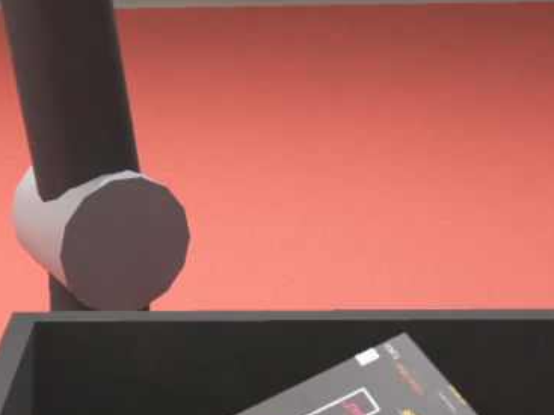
### Tell me which of the spot at column 459, row 362 and the spot at column 47, row 38 is more distant from the lens.
Looks like the spot at column 47, row 38.

### Depth-wise, which is further back, the spot at column 159, row 281 or the spot at column 212, row 367?
The spot at column 159, row 281, by depth.

### What distance is the spot at column 201, row 414 from the camera at?
Somewhere near 446 millimetres.

